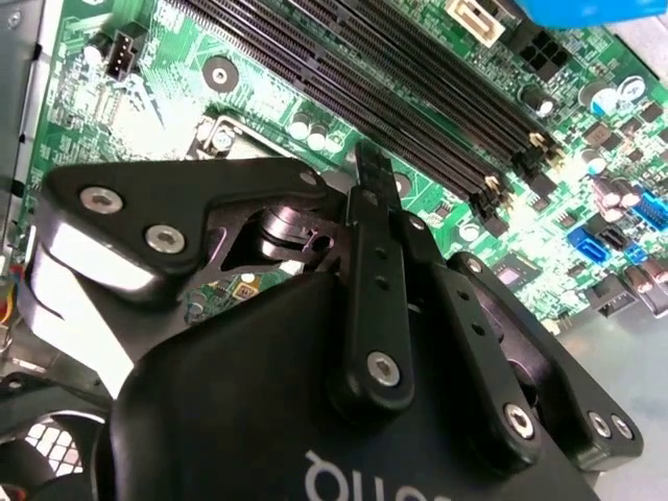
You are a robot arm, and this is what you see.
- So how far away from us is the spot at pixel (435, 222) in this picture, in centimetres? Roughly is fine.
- 17 centimetres
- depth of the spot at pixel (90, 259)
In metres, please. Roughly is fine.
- 0.07 metres
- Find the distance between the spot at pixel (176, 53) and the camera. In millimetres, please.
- 135 millimetres
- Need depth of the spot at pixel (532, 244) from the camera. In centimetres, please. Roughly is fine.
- 18 centimetres
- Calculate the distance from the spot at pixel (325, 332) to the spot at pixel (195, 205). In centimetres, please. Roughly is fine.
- 4 centimetres
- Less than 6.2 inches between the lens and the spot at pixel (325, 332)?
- yes
